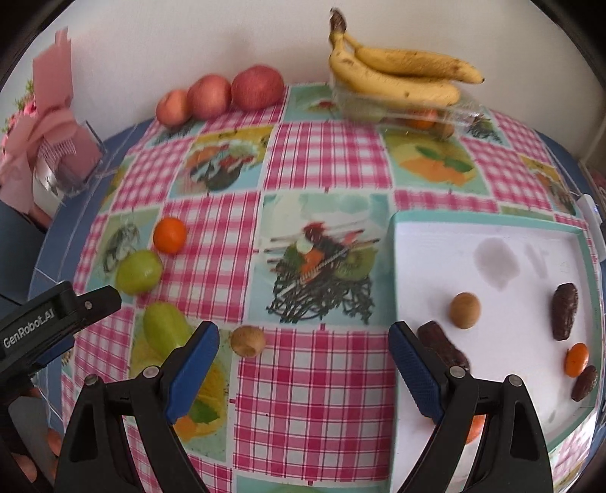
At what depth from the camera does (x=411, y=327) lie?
0.149 metres

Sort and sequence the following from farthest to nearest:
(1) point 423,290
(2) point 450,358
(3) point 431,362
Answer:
1. (1) point 423,290
2. (2) point 450,358
3. (3) point 431,362

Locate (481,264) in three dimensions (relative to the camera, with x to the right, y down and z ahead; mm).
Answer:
(155, 3, 156)

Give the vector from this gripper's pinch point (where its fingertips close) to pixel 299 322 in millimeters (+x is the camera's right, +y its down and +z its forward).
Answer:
(-3, 9, 36)

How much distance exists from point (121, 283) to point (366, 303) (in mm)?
212

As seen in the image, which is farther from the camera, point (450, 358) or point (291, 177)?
point (291, 177)

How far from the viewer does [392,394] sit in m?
0.136

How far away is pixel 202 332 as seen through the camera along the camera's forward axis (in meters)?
0.096

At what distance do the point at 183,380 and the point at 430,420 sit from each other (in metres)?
0.162

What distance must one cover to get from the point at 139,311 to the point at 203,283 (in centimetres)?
8.0

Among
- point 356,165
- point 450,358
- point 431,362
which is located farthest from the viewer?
point 356,165

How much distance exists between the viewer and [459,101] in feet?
0.615

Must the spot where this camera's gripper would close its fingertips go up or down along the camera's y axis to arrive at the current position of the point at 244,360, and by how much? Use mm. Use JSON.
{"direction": "down", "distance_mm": 38}

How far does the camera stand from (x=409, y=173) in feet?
0.652

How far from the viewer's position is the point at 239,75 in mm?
243

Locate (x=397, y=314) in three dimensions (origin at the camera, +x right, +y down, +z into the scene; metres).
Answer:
(0.057, 0.032, 0.128)

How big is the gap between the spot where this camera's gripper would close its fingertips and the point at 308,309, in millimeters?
39

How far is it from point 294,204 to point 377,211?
2.87 inches

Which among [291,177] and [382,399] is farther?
[291,177]

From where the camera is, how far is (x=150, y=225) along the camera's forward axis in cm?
22.2

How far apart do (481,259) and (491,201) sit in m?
0.075

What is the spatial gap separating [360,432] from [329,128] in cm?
30.3

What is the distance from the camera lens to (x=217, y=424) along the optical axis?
0.139 m

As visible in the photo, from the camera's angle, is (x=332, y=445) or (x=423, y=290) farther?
(x=423, y=290)

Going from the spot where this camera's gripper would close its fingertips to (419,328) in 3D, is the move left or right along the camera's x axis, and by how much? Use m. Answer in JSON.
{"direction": "right", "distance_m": 0.079}

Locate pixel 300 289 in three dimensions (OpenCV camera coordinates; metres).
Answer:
(-0.001, 0.022, 0.175)

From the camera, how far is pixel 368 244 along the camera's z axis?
0.597 ft
